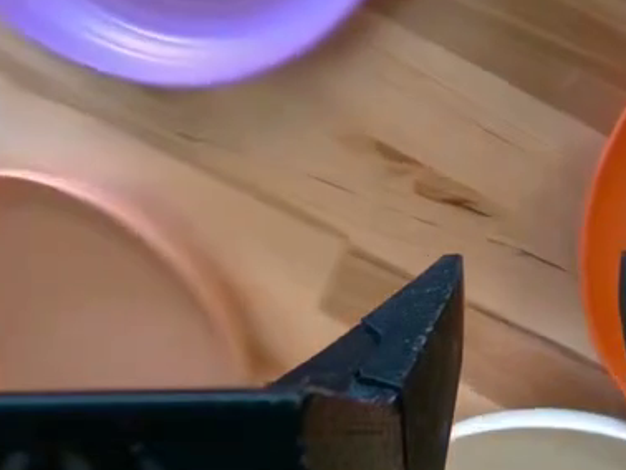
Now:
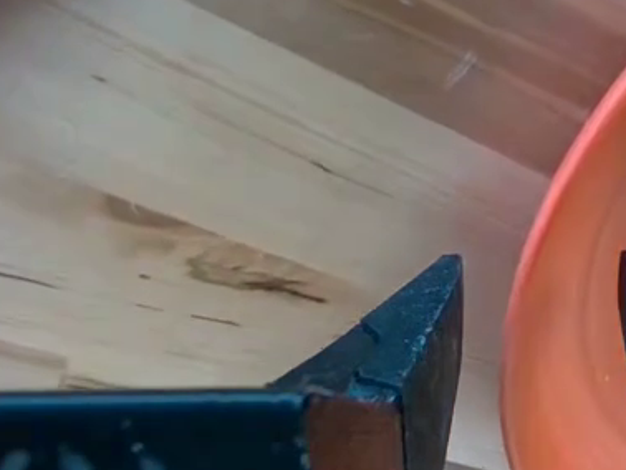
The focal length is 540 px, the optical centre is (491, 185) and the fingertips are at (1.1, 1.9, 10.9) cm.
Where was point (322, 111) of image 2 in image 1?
[493, 101]
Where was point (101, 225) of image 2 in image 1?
[374, 159]
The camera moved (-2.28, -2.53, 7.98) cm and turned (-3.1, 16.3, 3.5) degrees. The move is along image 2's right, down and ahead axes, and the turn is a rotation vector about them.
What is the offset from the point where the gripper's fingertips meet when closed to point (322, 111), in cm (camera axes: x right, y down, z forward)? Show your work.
In image 1: (493, 101)
Lens distortion: small
Corrected for the turn = (493, 101) rotated by (3.1, -16.3, -3.5) degrees = (328, 71)
Disparity in y = 71 - 111 = -40 px
Pixels from centre = 71 - 185 = -114 px
Depth = (focal length · move down - pixels from centre · move ahead) / disparity = (540 · (-2.53) - (-114) · 7.98) / (-40) = (-1366.2 - (-909.72)) / (-40) = -456.48 / (-40) = 11.4 cm
Right of the camera = (x - centre x) · depth / focal length = (322 - 491) · 11.4 / 540 = -3.6 cm
Down from the camera = (y - centre y) · depth / focal length = (111 - 185) · 11.4 / 540 = -1.6 cm
From the fingertips = (right, down, depth) - fingertips = (-3.6, -1.6, 11.4) - (1.1, 1.9, 10.9) = (-4.7, -3.5, 0.5) cm
If I closed now, would that point be between the fingertips? no
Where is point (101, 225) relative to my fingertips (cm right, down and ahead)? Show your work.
In image 1: (374, 159)
Lens distortion: small
Corrected for the turn = (374, 159) rotated by (3.1, -16.3, -3.5) degrees = (194, 138)
Disparity in x = 194 - 101 = 93 px
Pixels from centre = 194 - 491 = -297 px
Depth = (focal length · move right - pixels from centre · move ahead) / disparity = (540 · (-2.28) - (-297) · 7.98) / 93 = (-1231.2 - (-2370.06)) / 93 = 1138.86 / 93 = 12.2 cm
Right of the camera = (x - centre x) · depth / focal length = (101 - 491) · 12.2 / 540 = -8.8 cm
Down from the camera = (y - centre y) · depth / focal length = (225 - 185) · 12.2 / 540 = 0.9 cm
From the fingertips = (right, down, depth) - fingertips = (-8.8, 0.9, 12.2) - (1.1, 1.9, 10.9) = (-9.9, -1.0, 1.3) cm
If I closed now, would that point be between the fingertips? no
